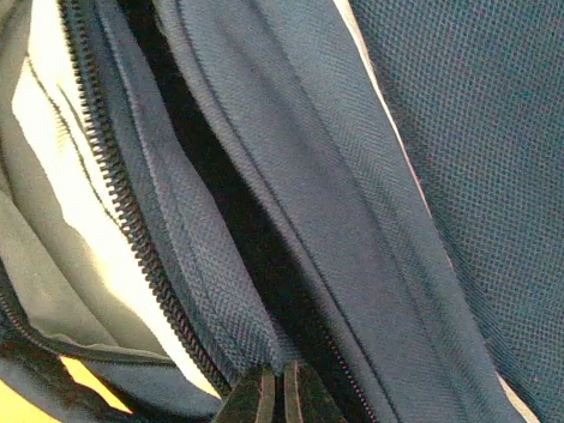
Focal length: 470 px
The spot at (186, 95) appears at a camera distance of 11.0 cm.
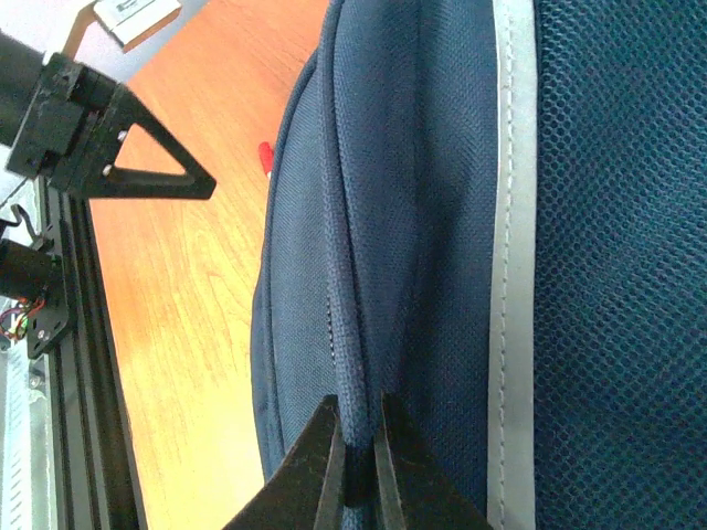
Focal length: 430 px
The spot at (520, 210) appears at a camera distance of 11.3 cm.
